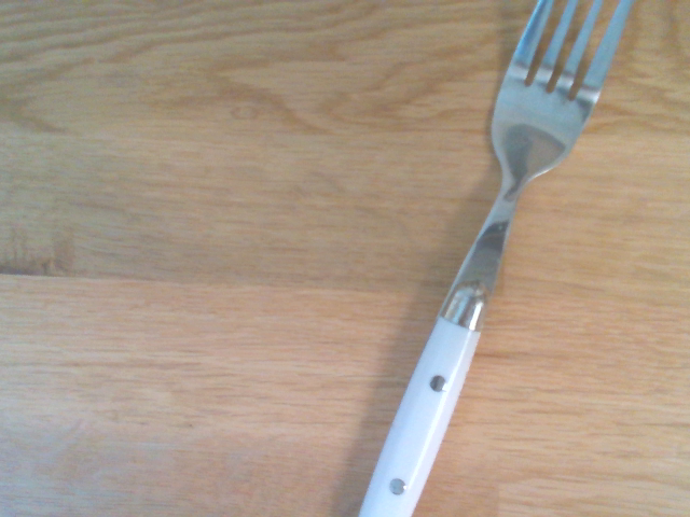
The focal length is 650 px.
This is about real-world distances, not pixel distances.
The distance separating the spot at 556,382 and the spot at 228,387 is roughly 107 millimetres.
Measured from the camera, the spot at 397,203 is 209 millimetres away.
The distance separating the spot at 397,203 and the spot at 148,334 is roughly 96 millimetres.
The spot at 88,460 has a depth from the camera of 230 millimetres.
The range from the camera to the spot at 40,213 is 229 millimetres.
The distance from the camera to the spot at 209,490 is 223 millimetres.
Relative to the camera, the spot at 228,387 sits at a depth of 221 millimetres.
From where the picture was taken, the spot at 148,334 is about 225 millimetres away.
